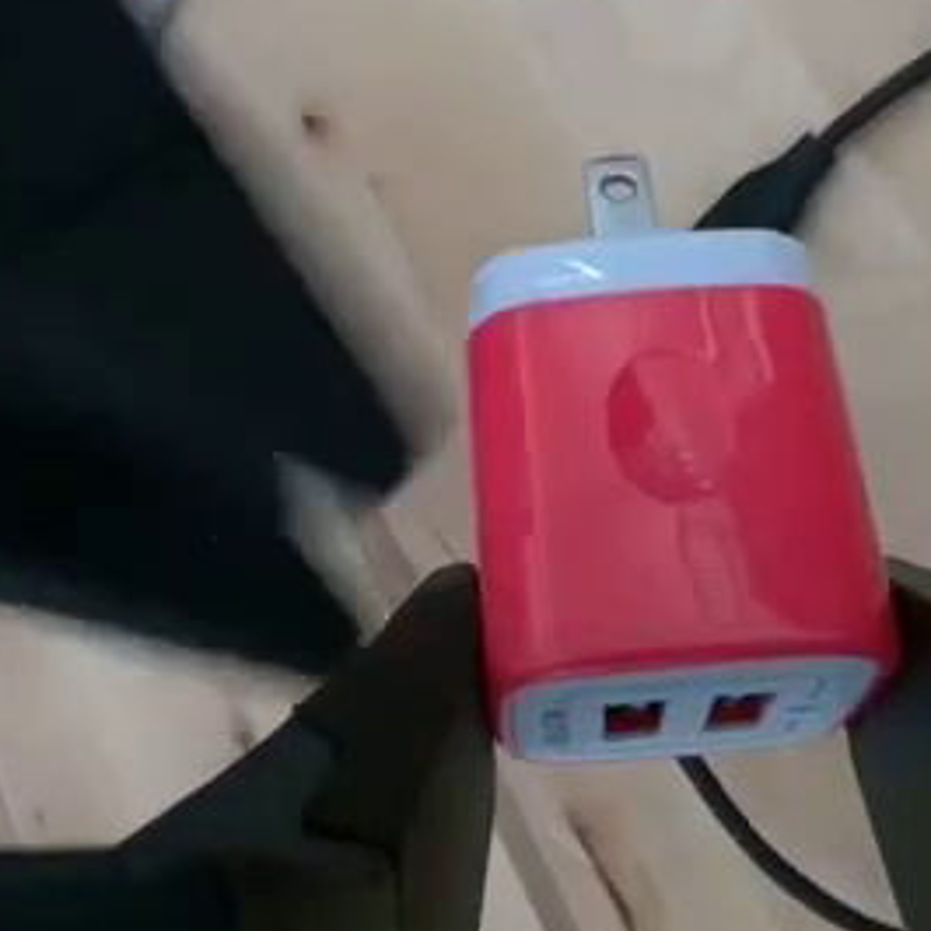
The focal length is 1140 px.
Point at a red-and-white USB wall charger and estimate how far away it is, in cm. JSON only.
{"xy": [691, 631], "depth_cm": 8.2}
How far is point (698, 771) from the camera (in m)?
0.211
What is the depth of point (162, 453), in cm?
13.6
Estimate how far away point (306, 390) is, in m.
0.094
